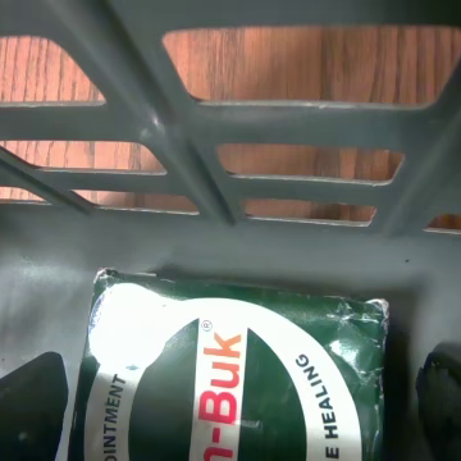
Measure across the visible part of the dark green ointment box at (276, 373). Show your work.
True span ≈ 6.0 cm
Endpoints: (83, 364), (381, 378)
Apparent span = sqrt((381 - 83)^2 + (378 - 364)^2) = 298 px
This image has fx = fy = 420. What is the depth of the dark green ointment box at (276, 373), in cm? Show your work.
Depth = focal length * true span / apparent span = 420 * 6.0 / 298 = 8.5 cm
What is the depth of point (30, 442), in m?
0.083
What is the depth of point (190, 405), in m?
0.082
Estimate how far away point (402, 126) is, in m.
0.047
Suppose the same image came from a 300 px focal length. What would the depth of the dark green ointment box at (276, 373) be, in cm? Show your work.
Depth = focal length * true span / apparent span = 300 * 6.0 / 298 = 6.0 cm
